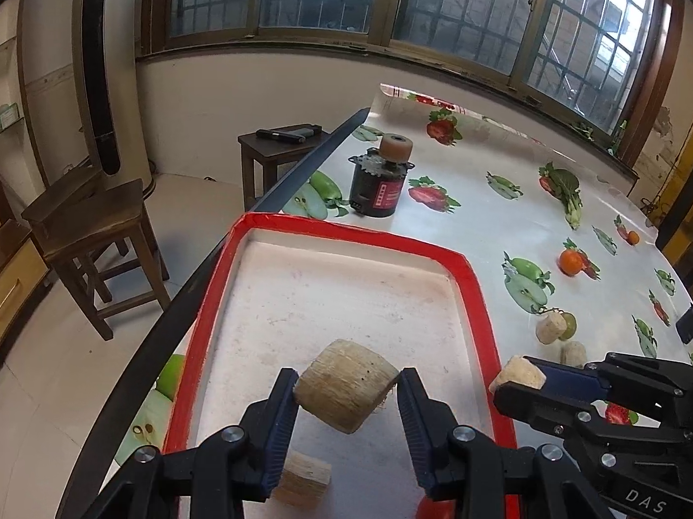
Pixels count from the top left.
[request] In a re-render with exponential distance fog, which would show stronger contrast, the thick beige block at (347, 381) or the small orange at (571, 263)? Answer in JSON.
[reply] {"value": "the thick beige block"}
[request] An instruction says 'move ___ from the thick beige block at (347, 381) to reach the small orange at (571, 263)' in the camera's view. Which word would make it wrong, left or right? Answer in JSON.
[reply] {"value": "left"}
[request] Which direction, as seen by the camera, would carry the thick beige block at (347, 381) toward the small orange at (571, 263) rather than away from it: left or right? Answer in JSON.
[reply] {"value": "right"}
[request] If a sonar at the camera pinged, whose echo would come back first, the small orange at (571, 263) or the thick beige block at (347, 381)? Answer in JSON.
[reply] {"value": "the thick beige block"}
